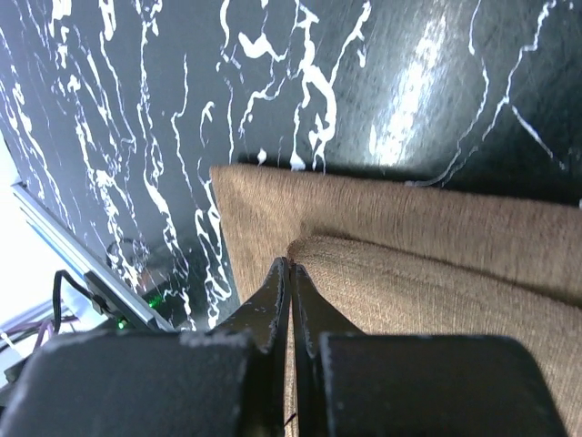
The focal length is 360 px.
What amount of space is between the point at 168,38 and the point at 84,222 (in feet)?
0.976

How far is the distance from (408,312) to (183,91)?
0.152 metres

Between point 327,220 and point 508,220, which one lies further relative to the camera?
point 327,220

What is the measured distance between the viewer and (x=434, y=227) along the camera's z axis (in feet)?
0.393

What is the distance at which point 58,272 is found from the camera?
17.27 inches

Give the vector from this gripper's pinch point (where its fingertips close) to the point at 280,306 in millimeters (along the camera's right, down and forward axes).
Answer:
(-2, 3, -52)

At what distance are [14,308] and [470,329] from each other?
80.4 cm

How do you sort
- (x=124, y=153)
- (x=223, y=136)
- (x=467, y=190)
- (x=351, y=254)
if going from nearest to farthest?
1. (x=467, y=190)
2. (x=351, y=254)
3. (x=223, y=136)
4. (x=124, y=153)

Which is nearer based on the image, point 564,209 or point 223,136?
point 564,209

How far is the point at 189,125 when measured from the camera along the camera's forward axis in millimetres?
194

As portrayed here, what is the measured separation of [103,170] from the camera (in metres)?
0.296

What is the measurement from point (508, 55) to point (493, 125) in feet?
0.061

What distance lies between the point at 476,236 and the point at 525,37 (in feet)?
0.184

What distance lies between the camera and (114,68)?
0.703ft

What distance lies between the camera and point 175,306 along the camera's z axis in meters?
0.337

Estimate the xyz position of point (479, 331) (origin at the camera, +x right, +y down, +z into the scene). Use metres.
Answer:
(0.059, 0.035, 0.113)

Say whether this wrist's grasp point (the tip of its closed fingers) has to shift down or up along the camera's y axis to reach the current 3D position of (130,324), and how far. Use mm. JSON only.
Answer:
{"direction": "down", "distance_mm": 106}

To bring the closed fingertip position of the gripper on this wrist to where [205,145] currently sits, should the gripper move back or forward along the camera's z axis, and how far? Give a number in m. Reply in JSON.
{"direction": "forward", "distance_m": 0.044}

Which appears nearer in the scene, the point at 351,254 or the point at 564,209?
the point at 564,209

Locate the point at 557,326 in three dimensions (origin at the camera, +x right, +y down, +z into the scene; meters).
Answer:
(0.074, 0.029, 0.099)

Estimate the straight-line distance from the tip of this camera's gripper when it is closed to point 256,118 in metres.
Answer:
0.069

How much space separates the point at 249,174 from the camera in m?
0.167

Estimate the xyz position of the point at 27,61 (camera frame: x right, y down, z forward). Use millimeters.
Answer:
(-218, -131, 288)

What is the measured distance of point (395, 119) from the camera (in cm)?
12.1

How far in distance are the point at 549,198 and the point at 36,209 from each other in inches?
23.80

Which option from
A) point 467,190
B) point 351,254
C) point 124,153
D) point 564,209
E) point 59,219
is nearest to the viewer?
point 564,209

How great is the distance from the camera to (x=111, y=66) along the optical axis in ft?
0.704
